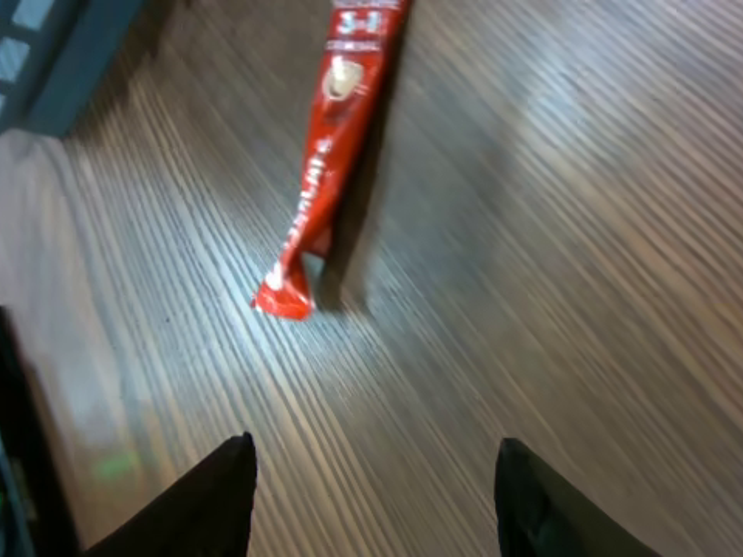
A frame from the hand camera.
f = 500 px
Q1. lateral/vertical alignment correction for the red snack stick
A1. 1.8 cm to the left and 3.0 cm up

Q2. Still short of the red snack stick after the jaws advance 7.8 cm straight ahead?
A2. yes

